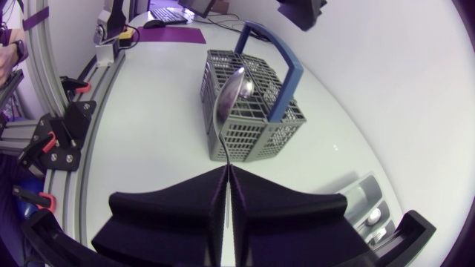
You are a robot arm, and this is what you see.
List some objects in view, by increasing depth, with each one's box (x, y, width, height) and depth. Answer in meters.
gray plastic cutlery basket: [200, 22, 106, 140]; 0.254 m
black computer mouse: [143, 19, 23, 10]; 0.696 m
purple mat: [133, 27, 73, 17]; 0.699 m
computer keyboard: [151, 8, 36, 16]; 0.873 m

